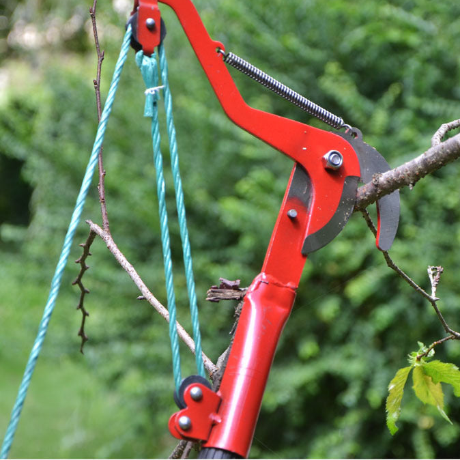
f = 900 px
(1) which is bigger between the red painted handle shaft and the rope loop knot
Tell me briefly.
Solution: Going with the red painted handle shaft.
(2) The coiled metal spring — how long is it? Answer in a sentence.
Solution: It measures roughly 10.2 cm.
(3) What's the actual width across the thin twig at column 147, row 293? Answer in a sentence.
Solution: It's about 0.6 cm across.
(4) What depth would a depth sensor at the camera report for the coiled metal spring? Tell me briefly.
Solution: Depth: 61.1 cm.
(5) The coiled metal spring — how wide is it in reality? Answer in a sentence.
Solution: It's about 0.7 cm across.
